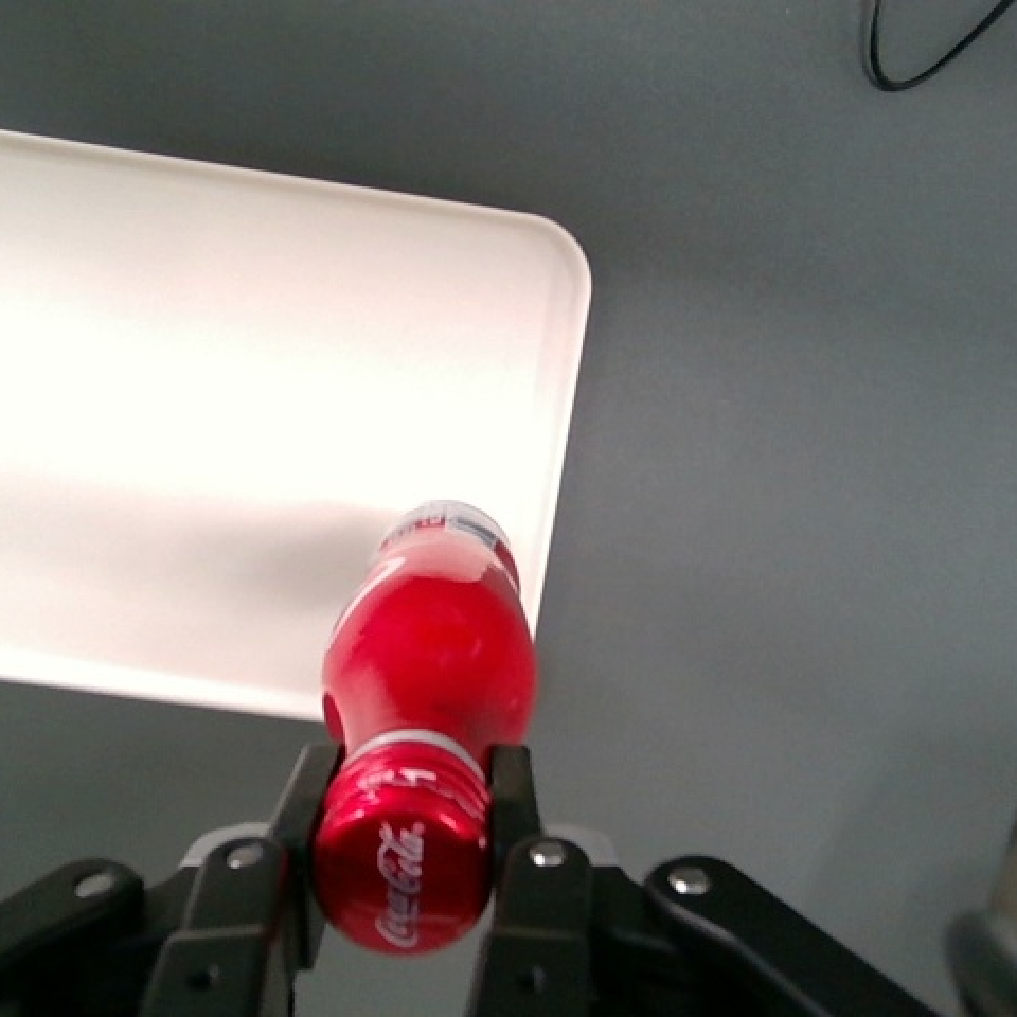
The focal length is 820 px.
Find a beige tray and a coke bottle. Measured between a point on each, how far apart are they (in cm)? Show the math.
Beige tray: at (90, 382), depth ≈ 39.3 cm
Coke bottle: at (422, 659), depth ≈ 16.8 cm
Gap in the image plane ≈ 19.4 cm
Depth gap = 39.3 - 16.8 = 22.5 cm
Distance = sqrt(gap in the image plane^2 + depth gap^2) = sqrt(19.4^2 + 22.5^2) = 29.7 cm
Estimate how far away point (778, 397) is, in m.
0.415
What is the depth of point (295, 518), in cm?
40.8
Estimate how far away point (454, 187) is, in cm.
39.0
